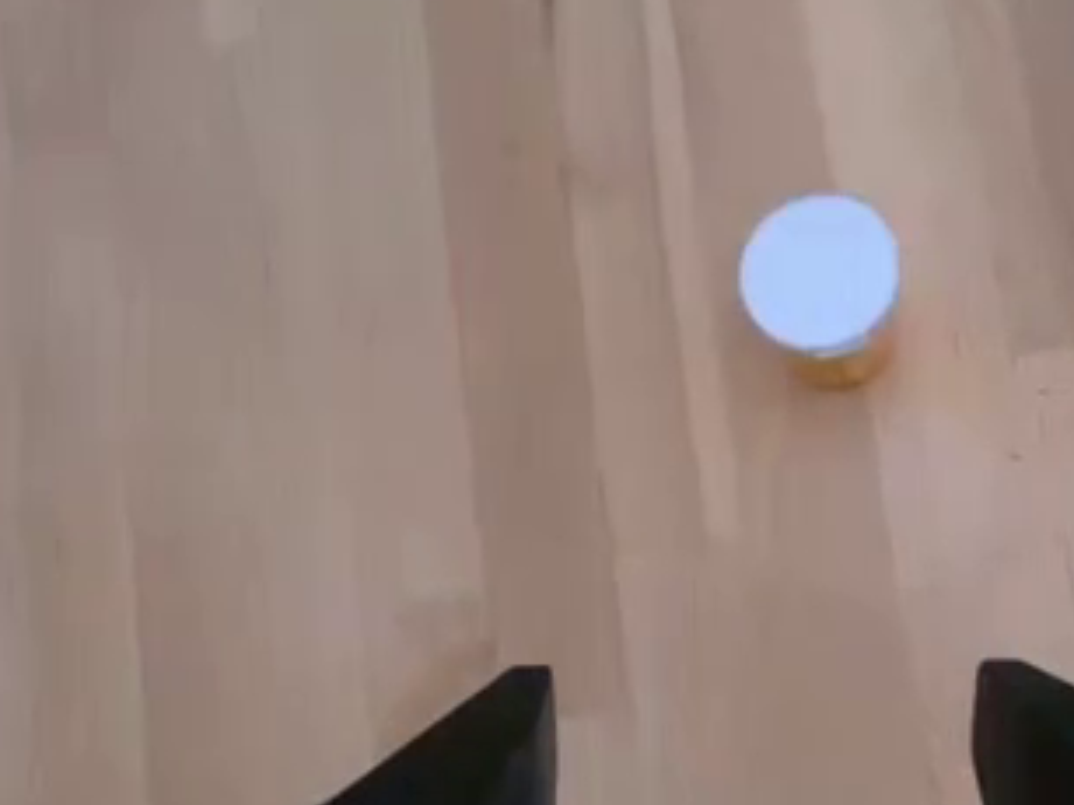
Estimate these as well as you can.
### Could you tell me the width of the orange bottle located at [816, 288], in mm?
45 millimetres or so.

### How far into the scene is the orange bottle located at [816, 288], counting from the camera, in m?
Roughly 0.317 metres.

